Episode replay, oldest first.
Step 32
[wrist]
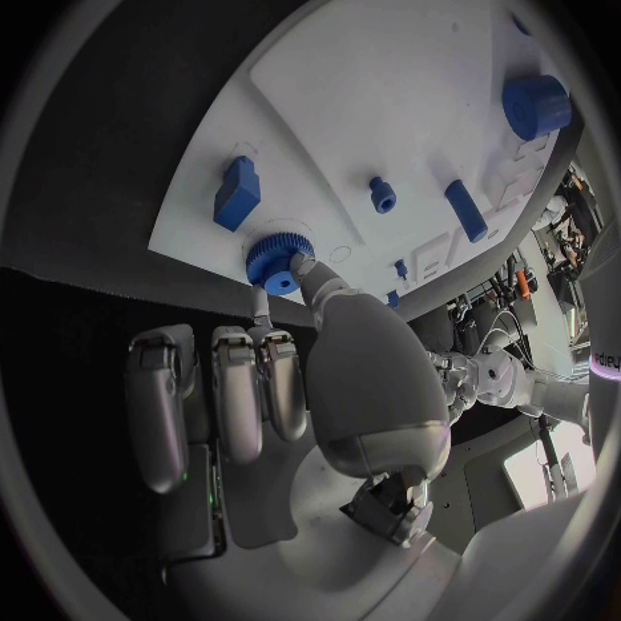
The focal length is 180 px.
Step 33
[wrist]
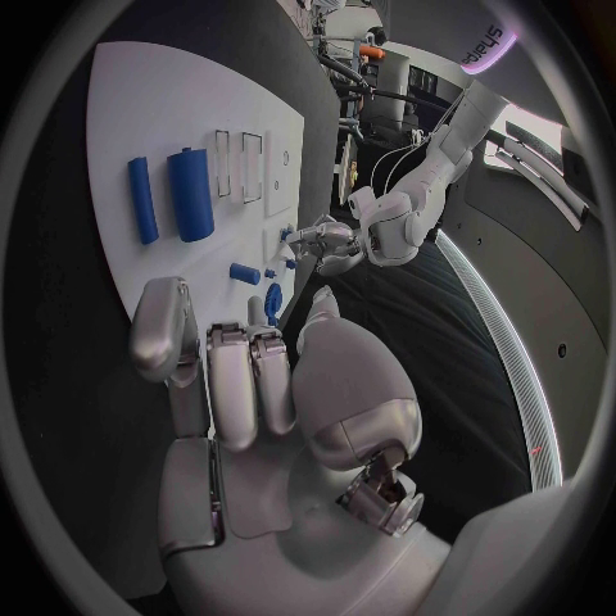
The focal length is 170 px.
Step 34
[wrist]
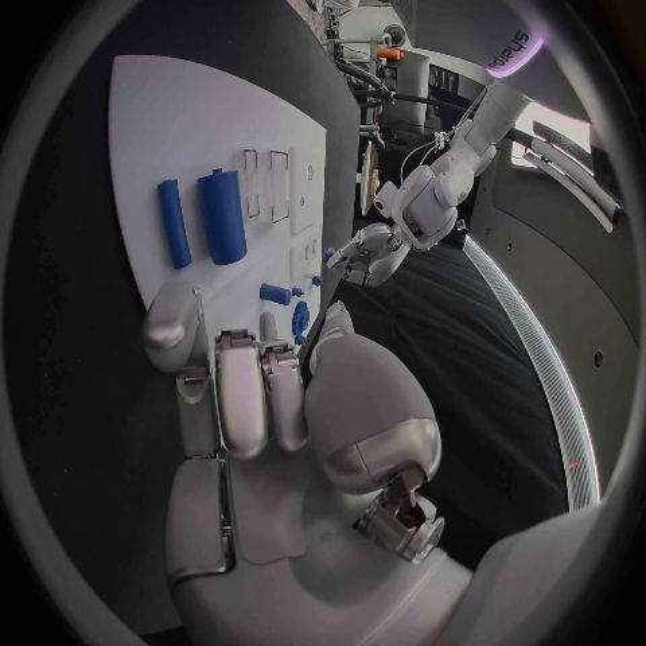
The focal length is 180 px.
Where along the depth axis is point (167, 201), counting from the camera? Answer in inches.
3.2

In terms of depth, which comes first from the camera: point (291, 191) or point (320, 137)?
point (291, 191)

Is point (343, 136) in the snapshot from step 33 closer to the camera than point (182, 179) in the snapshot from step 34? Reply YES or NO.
NO

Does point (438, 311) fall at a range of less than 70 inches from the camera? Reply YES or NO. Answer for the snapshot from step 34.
YES

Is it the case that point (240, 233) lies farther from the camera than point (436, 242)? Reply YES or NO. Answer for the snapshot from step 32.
NO

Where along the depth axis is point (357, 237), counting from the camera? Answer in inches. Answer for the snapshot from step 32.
6.0

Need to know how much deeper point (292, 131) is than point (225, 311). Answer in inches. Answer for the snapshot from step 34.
1.1

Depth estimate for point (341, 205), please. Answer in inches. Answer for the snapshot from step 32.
4.6

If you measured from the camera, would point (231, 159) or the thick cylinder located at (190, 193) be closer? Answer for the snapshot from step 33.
thick cylinder located at (190, 193)

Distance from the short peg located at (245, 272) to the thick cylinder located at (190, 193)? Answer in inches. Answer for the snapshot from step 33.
3.8

